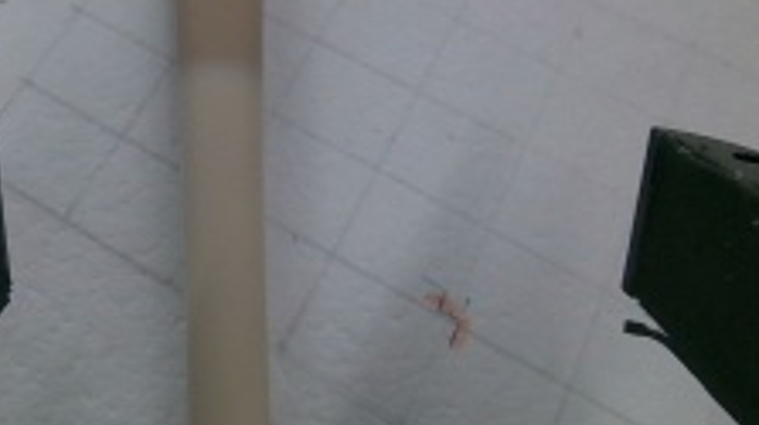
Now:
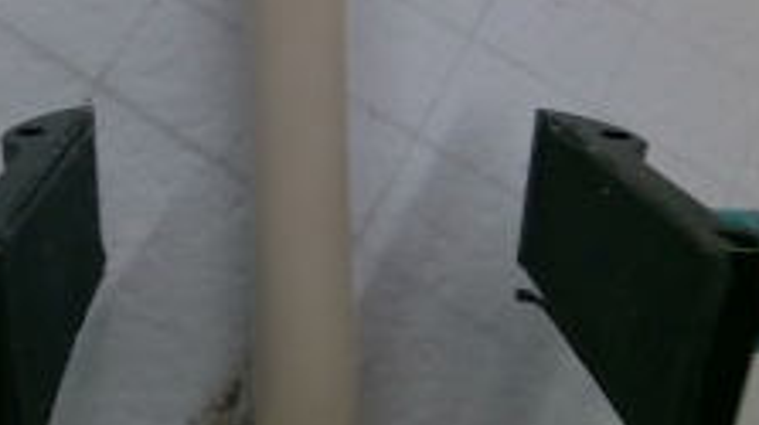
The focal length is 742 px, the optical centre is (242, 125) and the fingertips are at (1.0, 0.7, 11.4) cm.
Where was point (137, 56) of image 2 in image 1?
[98, 194]
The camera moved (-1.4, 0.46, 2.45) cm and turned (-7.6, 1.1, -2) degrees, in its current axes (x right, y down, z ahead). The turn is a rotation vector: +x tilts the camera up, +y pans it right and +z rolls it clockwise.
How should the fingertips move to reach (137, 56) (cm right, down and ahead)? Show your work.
Same point in image 1: (98, 194)
Lens distortion: small
Corrected for the turn = (98, 194) rotated by (7.6, -1.1, 2) degrees = (83, 90)
Shift in x = 83 − 137 = -54 px
Pixels from centre = 83 − 242 = -159 px
Depth = (focal length × move right − pixels from centre × move ahead) / shift = (742 × (-1.4) − (-159) × 2.45) / (-54) = (-1038.8 − (-389.55)) / (-54) = -649.25 / (-54) = 12.0 cm
Right of the camera = (x − centre x) × depth / focal length = (137 − 242) × 12.0 / 742 = -1.7 cm
Down from the camera = (y − centre y) × depth / focal length = (56 − 125) × 12.0 / 742 = -1.1 cm
Offset = (right, down, depth) − fingertips = (-1.7, -1.1, 12.0) − (1.0, 0.7, 11.4) = (-2.7, -1.8, 0.6) cm
Would the fingertips close on that exact spot? maybe
